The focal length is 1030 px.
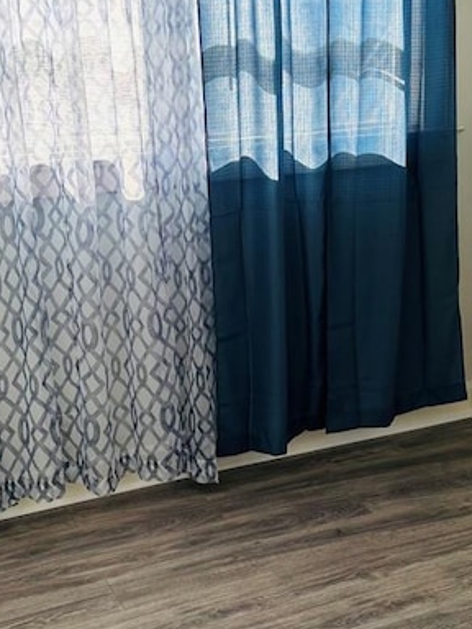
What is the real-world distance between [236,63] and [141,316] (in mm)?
885

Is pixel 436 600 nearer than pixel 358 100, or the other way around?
pixel 436 600

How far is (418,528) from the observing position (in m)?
3.30

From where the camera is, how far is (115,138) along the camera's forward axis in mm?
3278

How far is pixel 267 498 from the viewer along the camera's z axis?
3544mm

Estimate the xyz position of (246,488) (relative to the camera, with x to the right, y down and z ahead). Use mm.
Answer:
(39, 612, 3622)

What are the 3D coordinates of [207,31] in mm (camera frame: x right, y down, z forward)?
(-90, -900, 3293)

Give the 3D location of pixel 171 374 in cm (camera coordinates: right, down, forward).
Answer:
(-22, 20, 353)

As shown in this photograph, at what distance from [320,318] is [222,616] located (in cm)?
122

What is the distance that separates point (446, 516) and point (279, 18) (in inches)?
67.6

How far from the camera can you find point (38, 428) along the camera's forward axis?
3.39m

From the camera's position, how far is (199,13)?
327 cm

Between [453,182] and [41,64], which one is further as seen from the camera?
[453,182]

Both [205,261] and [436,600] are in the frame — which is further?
[205,261]

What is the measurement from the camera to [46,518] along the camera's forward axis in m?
3.46

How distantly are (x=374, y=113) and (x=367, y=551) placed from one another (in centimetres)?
149

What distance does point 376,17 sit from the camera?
11.5ft

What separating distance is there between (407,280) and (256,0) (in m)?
1.17

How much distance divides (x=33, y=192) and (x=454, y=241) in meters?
1.59

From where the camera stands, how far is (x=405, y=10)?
355 cm

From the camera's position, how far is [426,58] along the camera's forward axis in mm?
3648
